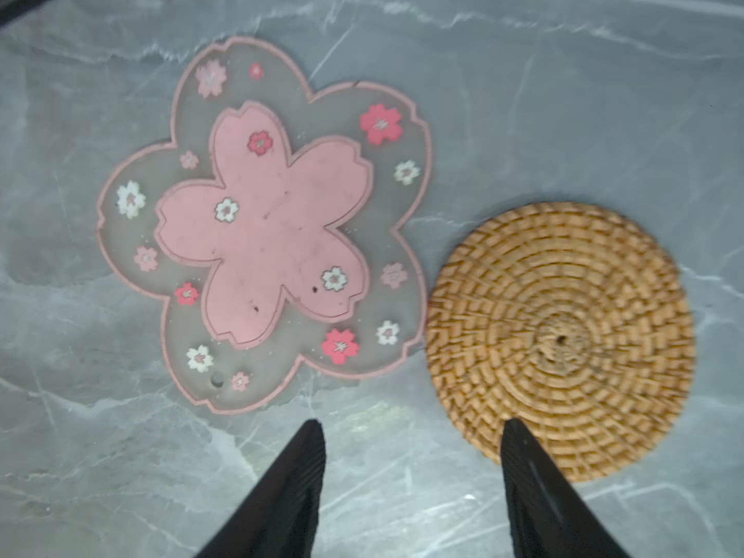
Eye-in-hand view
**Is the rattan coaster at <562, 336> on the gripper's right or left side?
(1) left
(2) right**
2

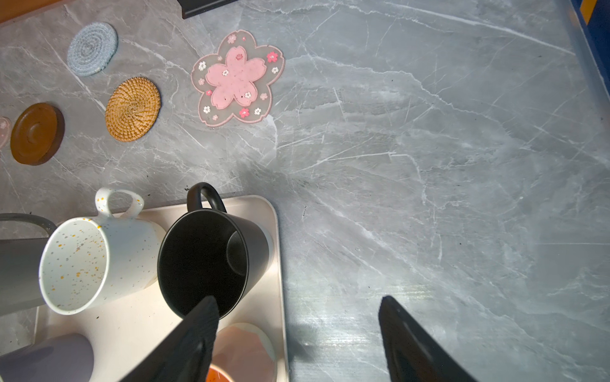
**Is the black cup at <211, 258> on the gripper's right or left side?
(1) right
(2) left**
2

